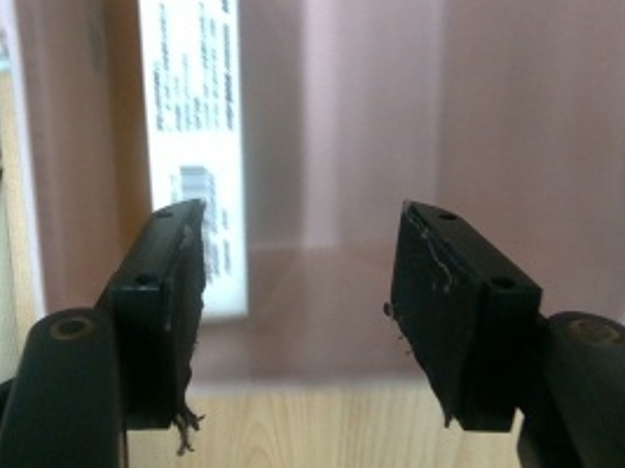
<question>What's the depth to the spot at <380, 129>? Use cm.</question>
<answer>About 24 centimetres.</answer>
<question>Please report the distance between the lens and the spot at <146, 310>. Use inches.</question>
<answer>About 3 inches.</answer>
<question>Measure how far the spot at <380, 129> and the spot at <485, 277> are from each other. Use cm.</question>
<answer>About 17 centimetres.</answer>
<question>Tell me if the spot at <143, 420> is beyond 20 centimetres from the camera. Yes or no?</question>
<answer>No.</answer>
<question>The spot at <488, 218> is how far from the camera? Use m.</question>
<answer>About 0.26 metres.</answer>
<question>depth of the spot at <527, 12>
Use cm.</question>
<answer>About 23 centimetres.</answer>
